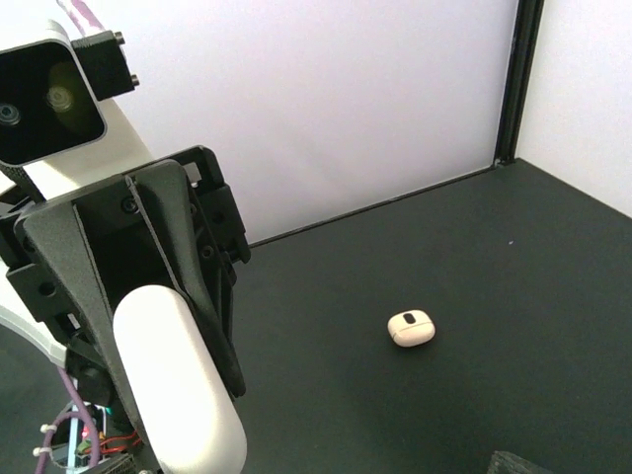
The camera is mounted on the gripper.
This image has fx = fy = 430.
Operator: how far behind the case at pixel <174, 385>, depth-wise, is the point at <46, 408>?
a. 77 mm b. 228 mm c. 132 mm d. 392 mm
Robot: d. 392 mm
